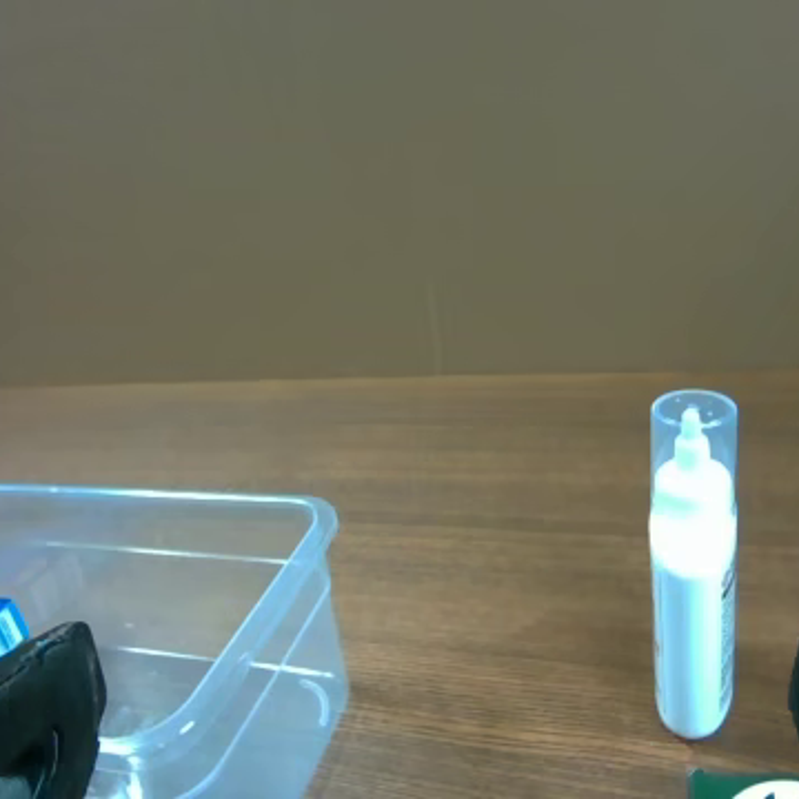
Operator: What's the forward offset of the container at (189, 573) from the fingertips along the tool axis? In millimeters, please. A rough figure will do.
Robot: 207 mm
Operator: Tell me the sideways offset of the container at (189, 573) relative to the end effector. In millimeters, please. A rough figure will do.
Robot: Left: 135 mm
